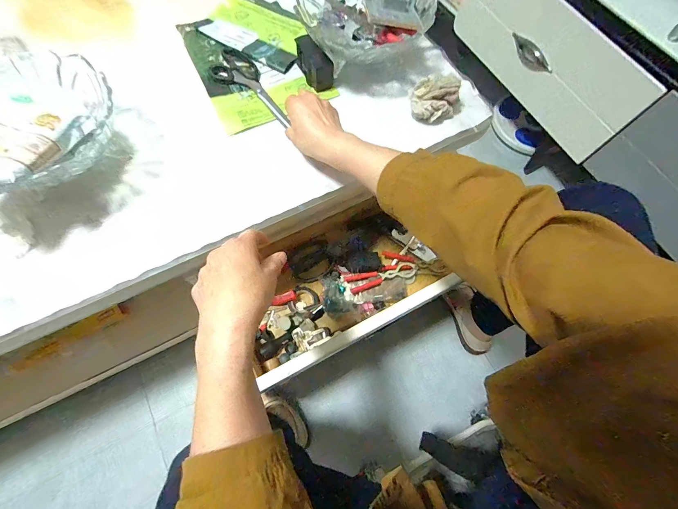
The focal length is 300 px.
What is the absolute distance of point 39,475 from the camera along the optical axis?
0.677 metres

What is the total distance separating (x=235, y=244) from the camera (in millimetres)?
293

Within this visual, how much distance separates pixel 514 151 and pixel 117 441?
1.446 meters

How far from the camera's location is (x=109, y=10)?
65.6 centimetres

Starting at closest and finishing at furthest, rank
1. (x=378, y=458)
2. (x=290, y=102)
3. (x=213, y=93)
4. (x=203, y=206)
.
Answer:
(x=290, y=102)
(x=203, y=206)
(x=213, y=93)
(x=378, y=458)

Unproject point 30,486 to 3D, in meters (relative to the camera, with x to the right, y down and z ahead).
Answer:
(-0.675, 0.508, 0.667)

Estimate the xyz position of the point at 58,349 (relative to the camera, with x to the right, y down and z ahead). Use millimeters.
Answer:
(-569, 193, 618)

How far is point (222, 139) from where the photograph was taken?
497 millimetres

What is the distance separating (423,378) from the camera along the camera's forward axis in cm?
77.6

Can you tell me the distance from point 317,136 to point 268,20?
1.216 feet

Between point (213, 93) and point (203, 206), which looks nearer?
point (203, 206)

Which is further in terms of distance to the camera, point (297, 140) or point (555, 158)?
point (555, 158)

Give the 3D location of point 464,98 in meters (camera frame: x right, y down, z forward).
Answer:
(0.217, -0.270, 0.528)

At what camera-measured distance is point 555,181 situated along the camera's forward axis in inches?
40.56

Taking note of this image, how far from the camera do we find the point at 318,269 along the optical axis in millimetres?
699

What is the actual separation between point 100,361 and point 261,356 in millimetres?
374

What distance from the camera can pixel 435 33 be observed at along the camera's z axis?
1100 millimetres

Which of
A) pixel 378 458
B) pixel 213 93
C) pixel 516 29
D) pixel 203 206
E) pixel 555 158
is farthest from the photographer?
pixel 555 158

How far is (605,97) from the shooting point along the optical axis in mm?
748

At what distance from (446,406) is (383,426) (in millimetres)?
163

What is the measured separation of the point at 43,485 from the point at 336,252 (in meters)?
0.825

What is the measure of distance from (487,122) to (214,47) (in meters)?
0.513

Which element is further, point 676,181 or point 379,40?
point 676,181
